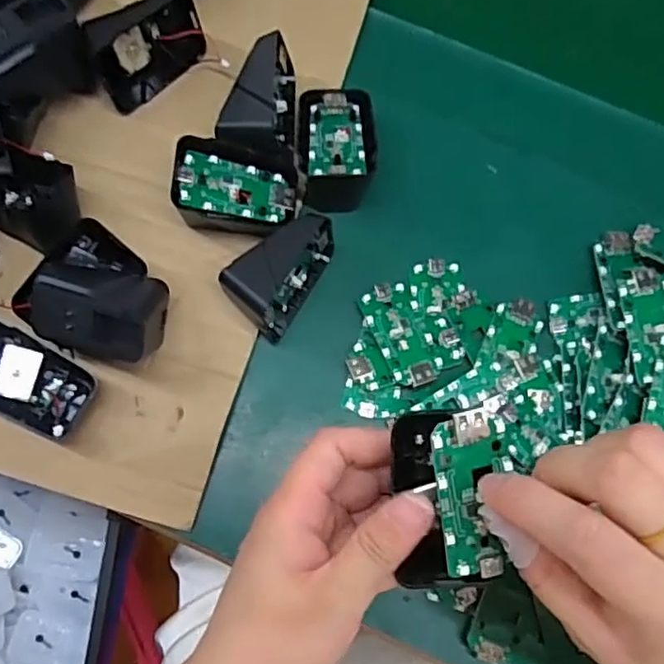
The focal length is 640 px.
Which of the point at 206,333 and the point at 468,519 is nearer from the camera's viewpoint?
the point at 468,519

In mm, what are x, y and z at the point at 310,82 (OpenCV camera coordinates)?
(-15, -153, 427)

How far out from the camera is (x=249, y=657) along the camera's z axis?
0.679 feet

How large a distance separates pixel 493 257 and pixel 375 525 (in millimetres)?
218

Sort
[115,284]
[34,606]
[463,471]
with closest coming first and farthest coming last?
[463,471] < [115,284] < [34,606]

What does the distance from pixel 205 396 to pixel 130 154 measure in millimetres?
162

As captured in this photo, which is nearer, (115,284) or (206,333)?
(115,284)

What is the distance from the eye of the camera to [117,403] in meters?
0.358

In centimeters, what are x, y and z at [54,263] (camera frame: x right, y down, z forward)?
(-14.9, -3.5, 34.6)

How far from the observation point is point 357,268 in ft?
1.274

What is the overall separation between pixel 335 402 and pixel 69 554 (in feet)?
1.143

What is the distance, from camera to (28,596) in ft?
1.809

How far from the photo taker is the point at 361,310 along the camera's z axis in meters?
0.379

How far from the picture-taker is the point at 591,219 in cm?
40.4

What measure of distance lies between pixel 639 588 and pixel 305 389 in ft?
0.716

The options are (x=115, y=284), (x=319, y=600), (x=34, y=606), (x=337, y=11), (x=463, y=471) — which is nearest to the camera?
(x=319, y=600)

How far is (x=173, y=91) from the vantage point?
1.381 feet

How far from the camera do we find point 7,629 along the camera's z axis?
0.545m

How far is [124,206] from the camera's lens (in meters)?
0.400

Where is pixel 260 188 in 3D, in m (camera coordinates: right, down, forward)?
(-0.042, -0.080, 0.381)

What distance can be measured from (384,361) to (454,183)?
0.407 feet

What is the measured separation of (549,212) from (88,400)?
29.5cm

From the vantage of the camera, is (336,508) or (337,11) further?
(337,11)
